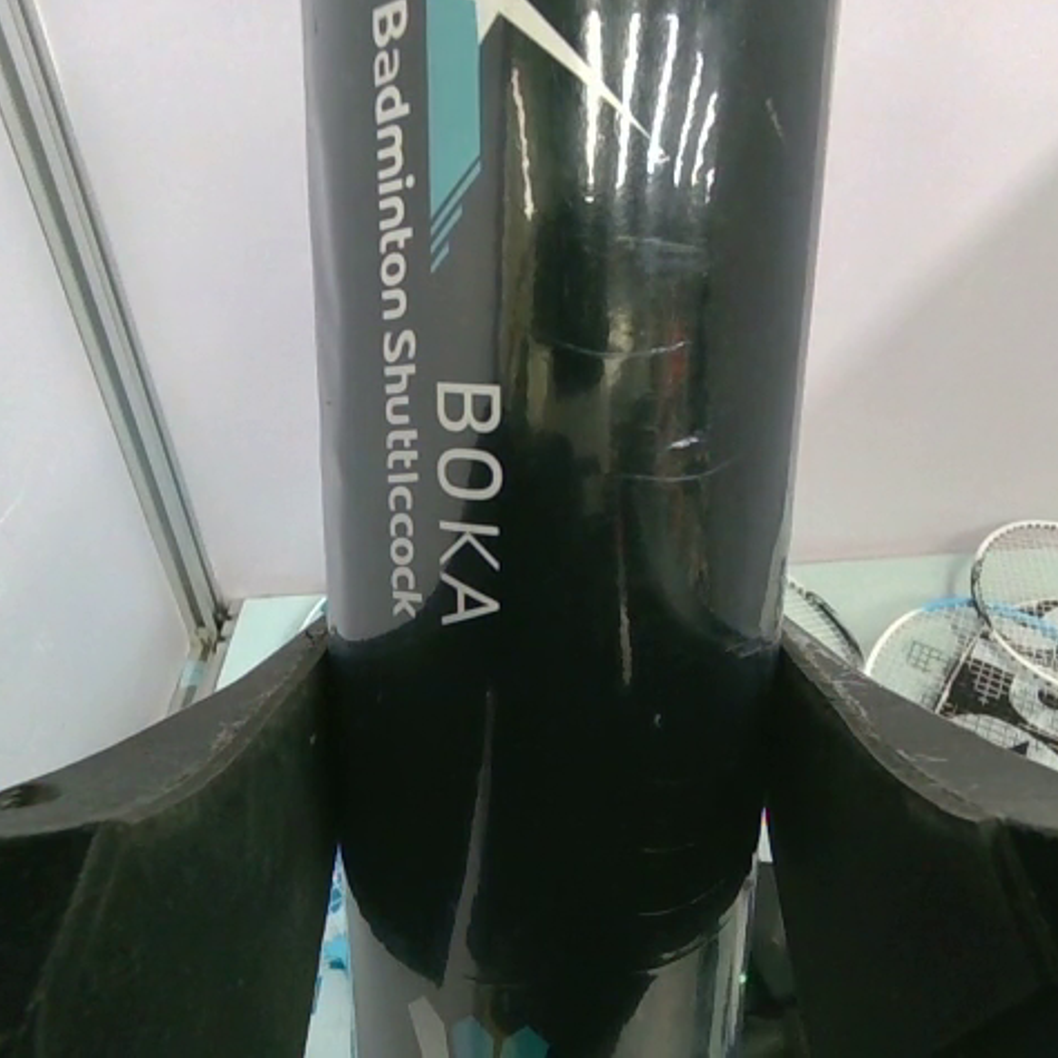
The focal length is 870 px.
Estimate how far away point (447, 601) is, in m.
0.10
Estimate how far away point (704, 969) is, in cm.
11.7
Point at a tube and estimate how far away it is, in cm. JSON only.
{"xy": [568, 177], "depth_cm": 8.7}
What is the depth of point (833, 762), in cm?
10.1
